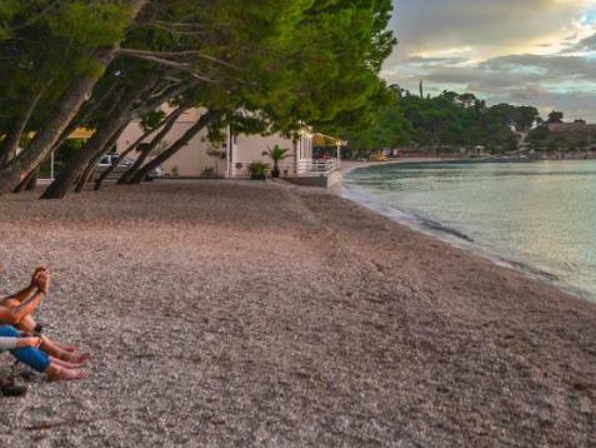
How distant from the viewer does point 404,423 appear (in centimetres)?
524

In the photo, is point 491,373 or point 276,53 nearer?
point 491,373

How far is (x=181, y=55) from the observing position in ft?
53.4

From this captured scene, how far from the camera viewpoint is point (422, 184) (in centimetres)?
5817

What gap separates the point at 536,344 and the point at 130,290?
463cm

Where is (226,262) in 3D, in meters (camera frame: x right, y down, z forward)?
(-0.96, 0.52, 12.29)

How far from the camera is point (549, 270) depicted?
15.7 m

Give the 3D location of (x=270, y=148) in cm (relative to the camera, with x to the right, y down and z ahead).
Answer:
(-145, -481, 4903)

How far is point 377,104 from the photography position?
22568 mm

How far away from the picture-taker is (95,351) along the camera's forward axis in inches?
270

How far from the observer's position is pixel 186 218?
19.1 meters

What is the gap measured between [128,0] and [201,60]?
309 cm

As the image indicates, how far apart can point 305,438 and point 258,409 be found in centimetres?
62

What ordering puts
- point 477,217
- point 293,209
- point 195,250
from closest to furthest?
point 195,250
point 293,209
point 477,217

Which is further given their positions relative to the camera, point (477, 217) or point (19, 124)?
point (477, 217)

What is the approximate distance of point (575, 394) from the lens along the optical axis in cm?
609

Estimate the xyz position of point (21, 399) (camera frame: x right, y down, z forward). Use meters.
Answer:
(-1.65, 1.06, 5.59)

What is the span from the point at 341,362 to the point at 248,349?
2.75 ft

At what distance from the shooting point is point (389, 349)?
24.0 ft

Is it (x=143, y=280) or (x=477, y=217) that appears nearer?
(x=143, y=280)

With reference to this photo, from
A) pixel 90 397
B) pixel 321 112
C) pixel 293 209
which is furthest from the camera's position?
pixel 293 209

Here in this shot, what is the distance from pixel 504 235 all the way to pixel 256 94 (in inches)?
367

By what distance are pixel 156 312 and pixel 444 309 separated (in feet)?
11.0
